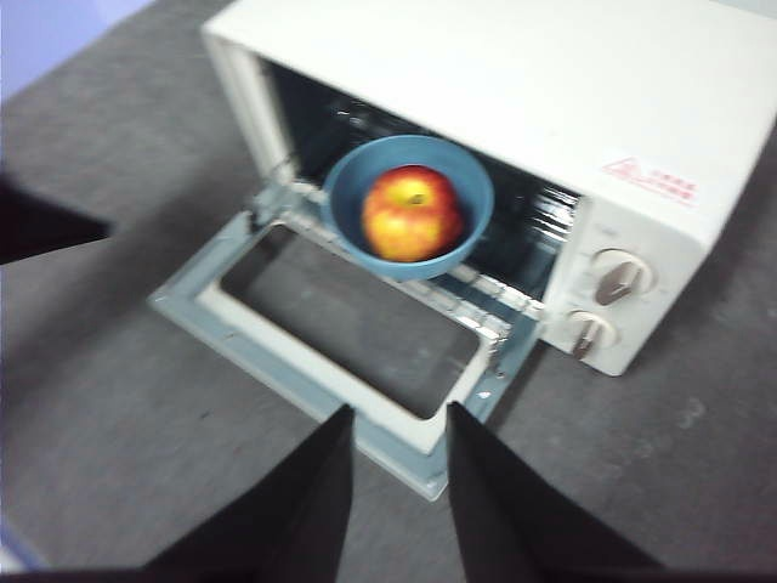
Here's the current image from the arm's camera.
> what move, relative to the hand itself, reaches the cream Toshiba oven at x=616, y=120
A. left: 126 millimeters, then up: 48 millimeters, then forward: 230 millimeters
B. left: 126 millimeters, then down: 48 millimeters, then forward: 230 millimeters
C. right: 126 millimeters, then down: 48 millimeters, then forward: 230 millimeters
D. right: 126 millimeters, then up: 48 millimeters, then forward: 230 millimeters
D
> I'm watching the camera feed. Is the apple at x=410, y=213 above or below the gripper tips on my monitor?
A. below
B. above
B
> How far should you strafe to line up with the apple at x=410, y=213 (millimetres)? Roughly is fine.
right: 8 millimeters
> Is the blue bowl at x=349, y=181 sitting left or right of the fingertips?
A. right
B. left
B
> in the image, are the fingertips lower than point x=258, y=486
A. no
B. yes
A
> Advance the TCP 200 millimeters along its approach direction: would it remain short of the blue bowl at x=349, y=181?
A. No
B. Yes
B
